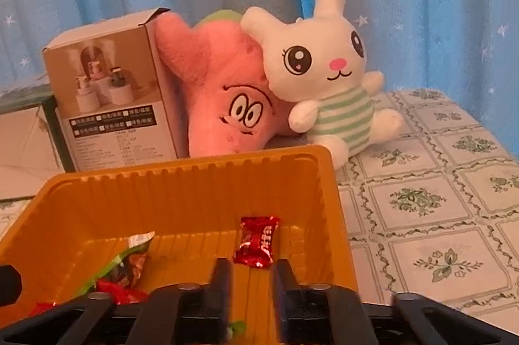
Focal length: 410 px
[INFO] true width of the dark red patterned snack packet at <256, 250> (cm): 2.7
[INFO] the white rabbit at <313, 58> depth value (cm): 39.2
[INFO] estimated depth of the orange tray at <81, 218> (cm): 38.0
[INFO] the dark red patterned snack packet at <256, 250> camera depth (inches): 12.7
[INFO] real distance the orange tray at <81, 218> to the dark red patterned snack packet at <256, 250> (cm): 18.3
